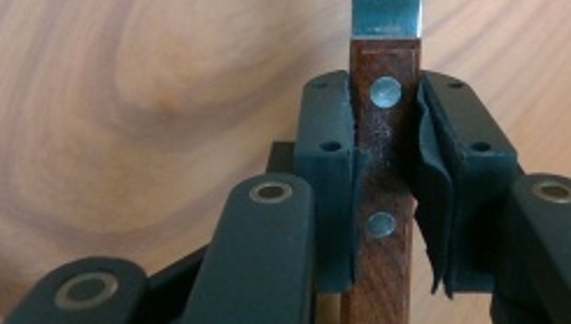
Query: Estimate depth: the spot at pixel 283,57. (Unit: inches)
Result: About 5 in
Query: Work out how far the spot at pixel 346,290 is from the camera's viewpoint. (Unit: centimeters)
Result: About 8 cm
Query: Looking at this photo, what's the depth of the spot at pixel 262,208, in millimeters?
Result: About 73 mm
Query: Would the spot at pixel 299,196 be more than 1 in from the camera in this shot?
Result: Yes
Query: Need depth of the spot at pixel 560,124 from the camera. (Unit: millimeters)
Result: About 143 mm
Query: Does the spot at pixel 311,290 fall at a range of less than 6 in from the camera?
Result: Yes
